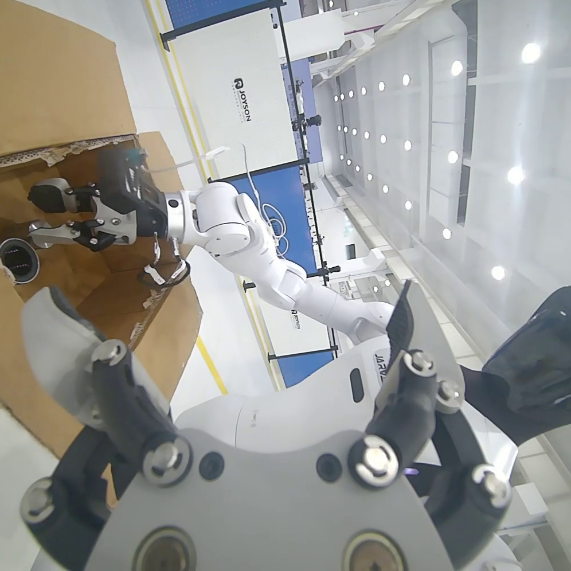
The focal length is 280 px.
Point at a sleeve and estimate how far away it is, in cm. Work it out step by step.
Location: (19, 259)
Edge pixels: (6, 239), (33, 279)
Size in the image = √((33 - 6)² + (279 - 239)²) = 48 px
Physical size ≈ 4.9 cm
Depth = focal length · physical size / size in the image = 280 · 4.9 / 48 = 28.6 cm
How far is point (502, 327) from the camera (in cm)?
474.4
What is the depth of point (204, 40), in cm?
241.7
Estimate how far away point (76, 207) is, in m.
0.351
